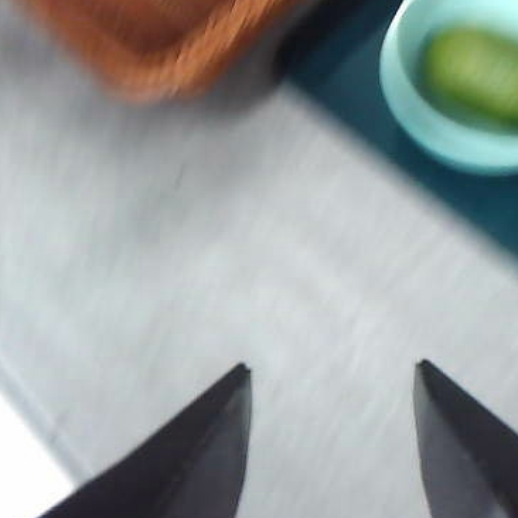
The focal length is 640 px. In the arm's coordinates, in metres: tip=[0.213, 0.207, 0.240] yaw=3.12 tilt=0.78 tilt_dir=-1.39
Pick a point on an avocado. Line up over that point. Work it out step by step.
Avocado: pixel (498, 78)
Going straight down, the gripper lands at: (407, 450)
Gap right in the picture ≈ 0.055 m
Gap up in the picture ≈ 0.176 m
Picture right, in the arm's axes = (cos(yaw), sin(yaw)) = (cos(3.12), sin(3.12)) = (-1.000, 0.022)
Picture up, in the arm's axes = (-sin(yaw), cos(yaw)) = (-0.022, -1.000)
Move = gap right · picture right + gap up · picture up = 0.055 · (-1.000, 0.022) + 0.176 · (-0.022, -1.000) = (-0.059, -0.175) m
Goal = tip + move = (0.213, 0.207) + (-0.059, -0.175) = (0.154, 0.032) m
Distance to move = √((-0.059)² + (-0.175)²) = 0.185 m
Lined up before the move (within 0.02 m)? 0.185 ≥ 0.02, so no
